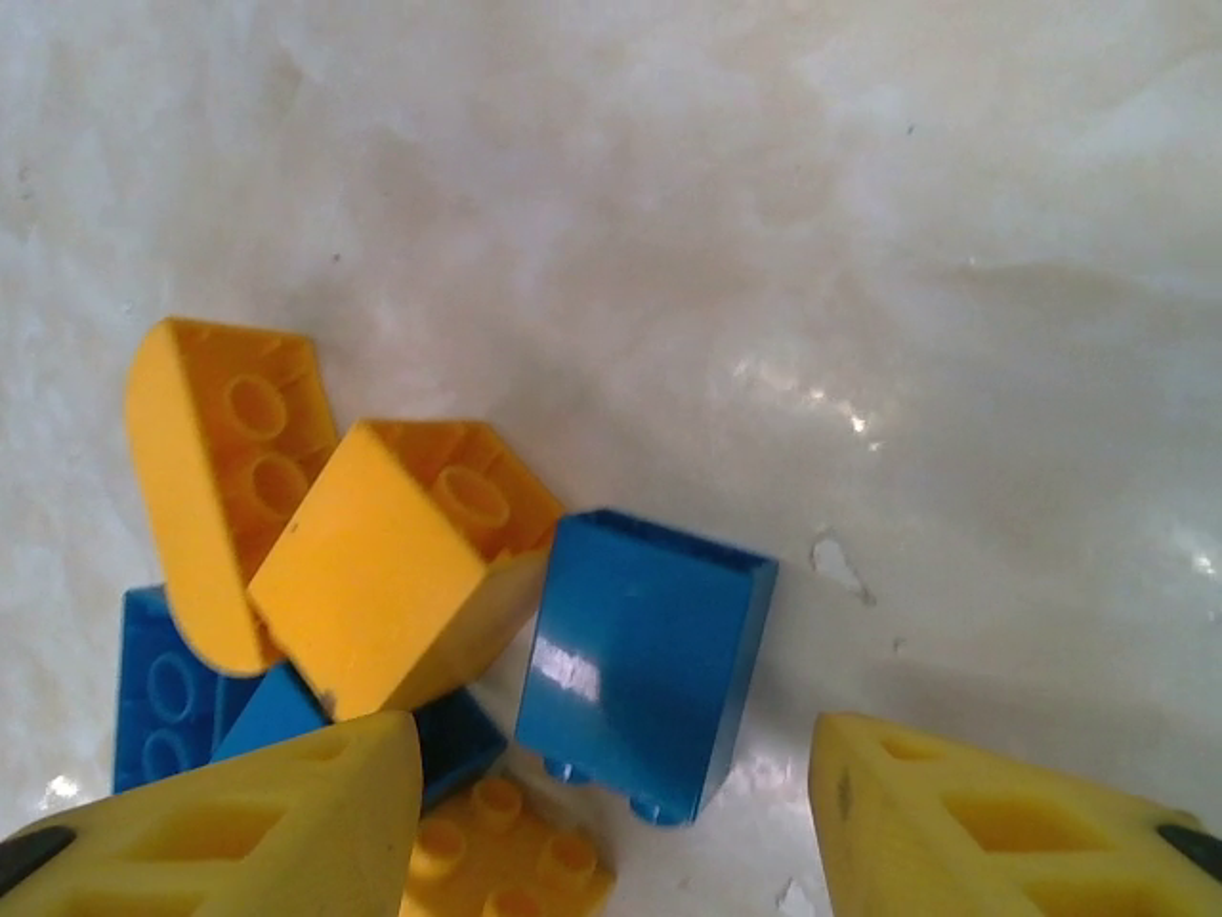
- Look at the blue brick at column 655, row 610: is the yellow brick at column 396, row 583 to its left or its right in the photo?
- left
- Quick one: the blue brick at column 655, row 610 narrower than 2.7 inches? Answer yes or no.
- yes
